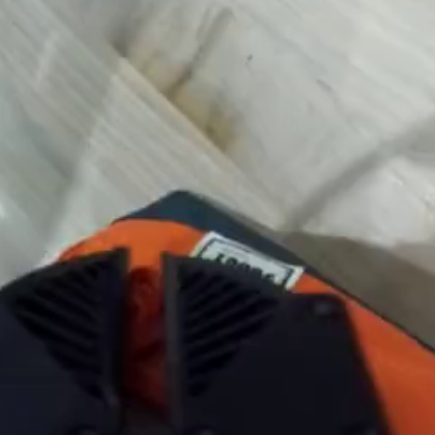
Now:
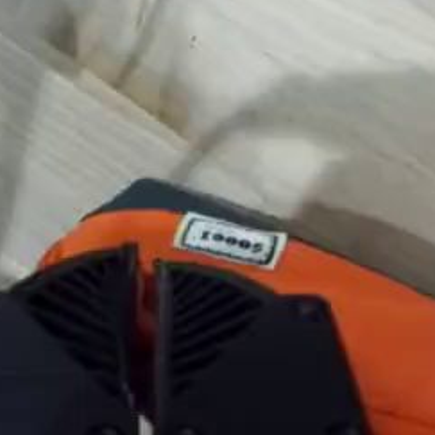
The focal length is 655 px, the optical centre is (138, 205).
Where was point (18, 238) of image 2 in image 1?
[63, 231]
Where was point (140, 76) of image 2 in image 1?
[193, 89]
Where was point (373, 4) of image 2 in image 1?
out of view
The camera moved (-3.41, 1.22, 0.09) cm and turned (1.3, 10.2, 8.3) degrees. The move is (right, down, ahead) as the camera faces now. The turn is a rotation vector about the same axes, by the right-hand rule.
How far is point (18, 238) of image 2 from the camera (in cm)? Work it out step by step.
Same point in image 1: (63, 231)
Lens distortion: small
Corrected for the turn = (63, 231) rotated by (-1.3, -10.2, -8.3) degrees = (-53, 267)
Disparity in x = -53 - 18 = -71 px
Pixels from centre = -53 - 138 = -191 px
Depth = (focal length * move right - pixels from centre * move ahead) / disparity = (655 * (-3.41) - (-191) * 0.09) / (-71) = (-2233.55 - (-17.19)) / (-71) = -2216.36 / (-71) = 31.2 cm
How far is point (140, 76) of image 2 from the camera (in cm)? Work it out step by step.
Same point in image 1: (193, 89)
Lens distortion: small
Corrected for the turn = (193, 89) rotated by (-1.3, -10.2, -8.3) degrees = (60, 106)
Disparity in x = 60 - 140 = -80 px
Pixels from centre = 60 - 138 = -78 px
Depth = (focal length * move right - pixels from centre * move ahead) / disparity = (655 * (-3.41) - (-78) * 0.09) / (-80) = (-2233.55 - (-7.02)) / (-80) = -2226.53 / (-80) = 27.8 cm
